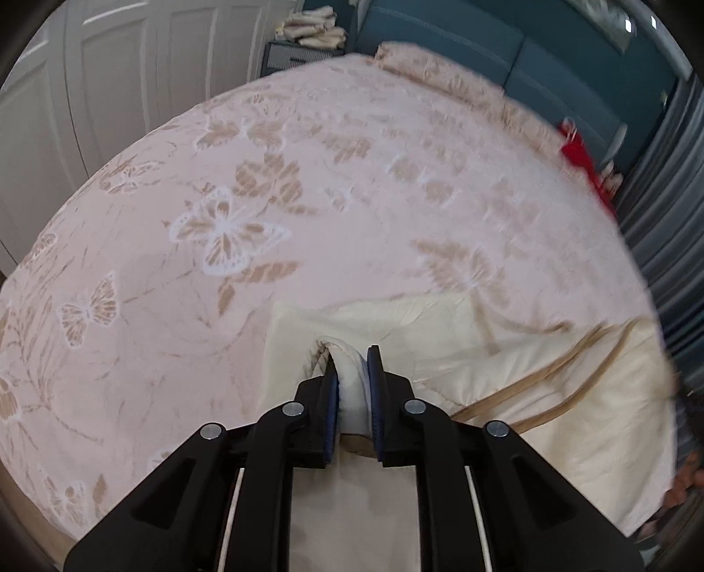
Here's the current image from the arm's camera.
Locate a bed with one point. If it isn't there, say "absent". 308,198
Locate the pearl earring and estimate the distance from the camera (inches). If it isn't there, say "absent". absent
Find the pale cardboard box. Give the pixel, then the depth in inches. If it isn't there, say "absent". absent
